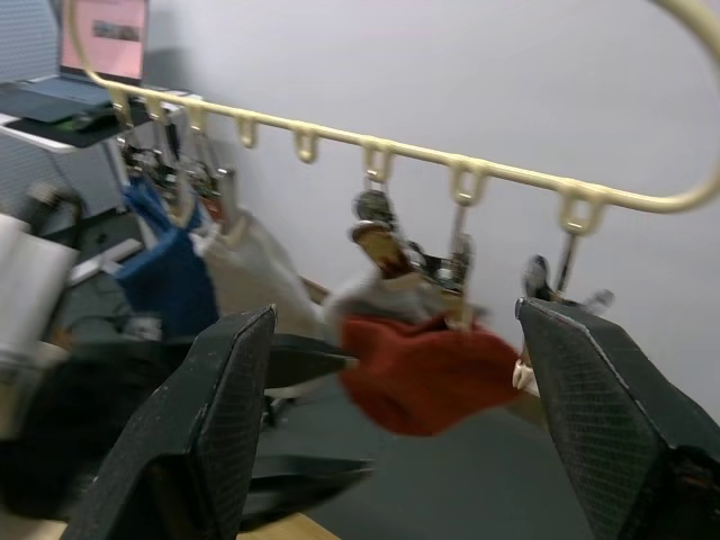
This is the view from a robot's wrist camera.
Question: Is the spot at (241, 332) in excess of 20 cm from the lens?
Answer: no

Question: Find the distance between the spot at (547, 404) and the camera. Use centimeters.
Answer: 9.3 cm

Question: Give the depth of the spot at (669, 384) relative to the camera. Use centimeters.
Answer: 6.8 cm

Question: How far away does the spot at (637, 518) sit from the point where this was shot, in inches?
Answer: 2.5 in

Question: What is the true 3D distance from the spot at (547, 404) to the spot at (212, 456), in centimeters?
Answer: 6.8 cm

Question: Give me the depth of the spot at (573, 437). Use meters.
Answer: 0.079 m

